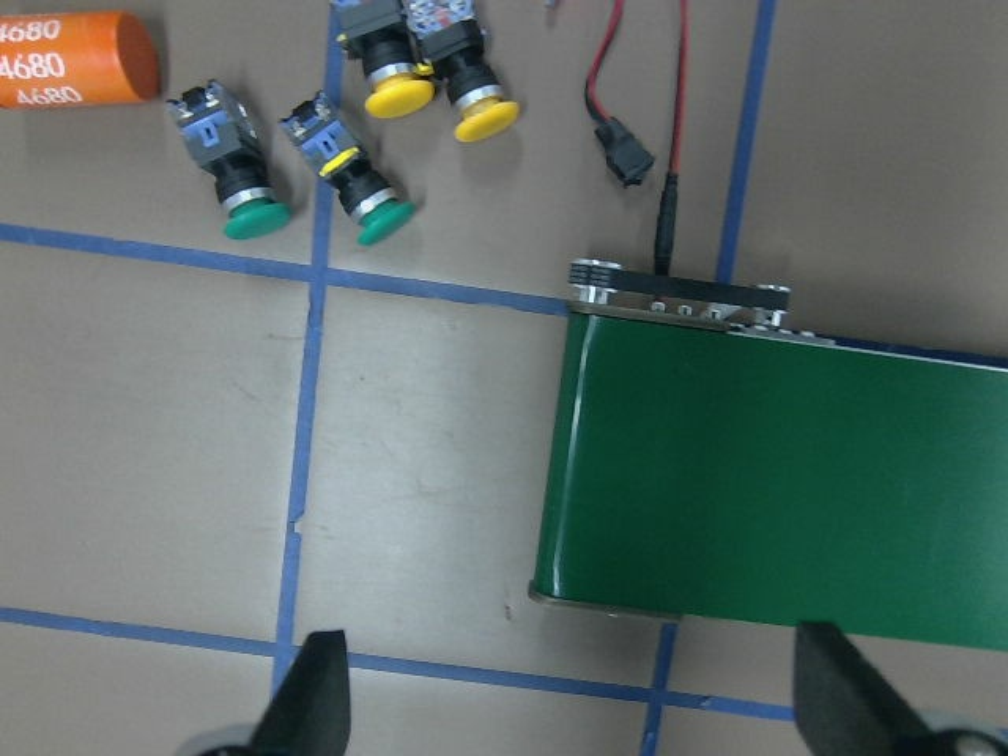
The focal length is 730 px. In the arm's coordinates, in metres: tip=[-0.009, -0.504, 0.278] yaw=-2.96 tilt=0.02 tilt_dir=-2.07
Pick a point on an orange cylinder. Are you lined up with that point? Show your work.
Orange cylinder: at (60, 59)
Spot straight below the gripper: (525, 430)
Offset right in the picture ≈ -0.237 m
Offset up in the picture ≈ 0.209 m
Picture right, in the arm's axes = (cos(yaw), sin(yaw)) = (cos(-2.96), sin(-2.96)) = (-0.984, -0.181)
Picture up, in the arm's axes = (-sin(yaw), cos(yaw)) = (0.181, -0.984)
Move = offset right × picture right + offset up × picture up = -0.237 × (-0.984, -0.181) + 0.209 × (0.181, -0.984) = (0.271, -0.163) m
New position = tip + move = (-0.009, -0.504) + (0.271, -0.163) = (0.262, -0.667) m
Distance to move = √(0.271² + (-0.163)²) = 0.316 m
Lined up (within 0.02 m)? 0.316 ≥ 0.02, so no
